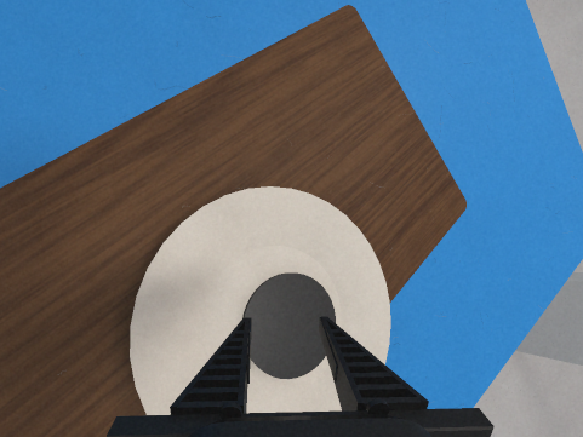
[request] I'd like the distance from the camera to the coaster at (287, 325). Answer in a sentence.
[reply] Relative to the camera, the coaster at (287, 325) sits at a depth of 232 millimeters.
[request] Find the depth of the plate at (226, 279). Use a full sentence.
[reply] The distance between the camera and the plate at (226, 279) comes out to 219 millimeters.
[request] Which has the larger distance to the camera, the point at (577, 148) or the point at (289, 257)? Answer in a sentence.
[reply] Comparing the point at (577, 148) with the point at (289, 257), the object at greater depth is the point at (577, 148).
[request] Camera-to-point at (422, 51) range? Answer in a sentence.
[reply] The point at (422, 51) appears at a camera distance of 384 millimeters.
[request] Let me know the depth of the point at (239, 242). Answer in a sentence.
[reply] The range from the camera to the point at (239, 242) is 225 millimeters.
[request] Camera-to-point at (495, 412) range? Answer in a sentence.
[reply] The estimated depth of the point at (495, 412) from the camera is 1472 millimeters.
